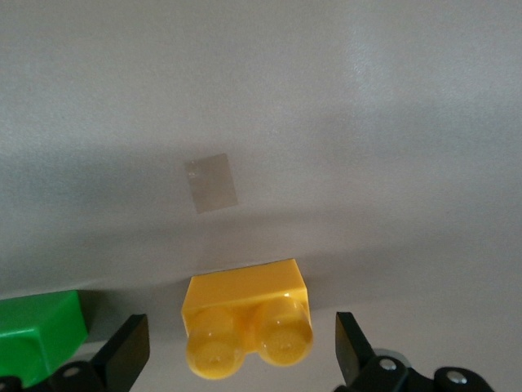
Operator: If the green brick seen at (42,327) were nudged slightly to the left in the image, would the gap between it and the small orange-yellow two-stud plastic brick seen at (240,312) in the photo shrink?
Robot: no
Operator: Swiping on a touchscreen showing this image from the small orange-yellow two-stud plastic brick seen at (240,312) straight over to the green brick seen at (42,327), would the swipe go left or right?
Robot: left
